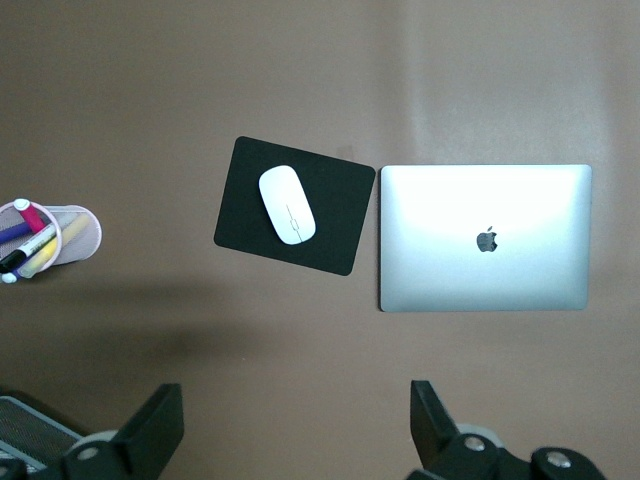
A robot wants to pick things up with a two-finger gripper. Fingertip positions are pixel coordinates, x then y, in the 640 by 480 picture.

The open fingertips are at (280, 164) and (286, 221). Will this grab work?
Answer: No

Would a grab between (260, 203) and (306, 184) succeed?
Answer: Yes

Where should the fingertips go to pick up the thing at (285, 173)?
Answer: [[263, 215], [313, 195]]

